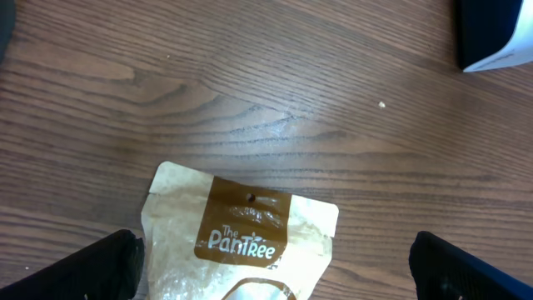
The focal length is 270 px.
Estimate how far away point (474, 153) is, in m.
0.28
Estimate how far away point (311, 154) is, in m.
0.24
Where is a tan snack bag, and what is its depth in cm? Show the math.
Location: (239, 237)
Endpoints: (143, 226), (322, 272)
Size in pixels = √((322 − 143)² + (272 − 226)²) = 185 px
Physical size ≈ 14.8 cm
Depth = focal length × physical size ÷ size in pixels = 270 × 14.8 ÷ 185 = 21.6 cm
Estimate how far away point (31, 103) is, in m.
0.20
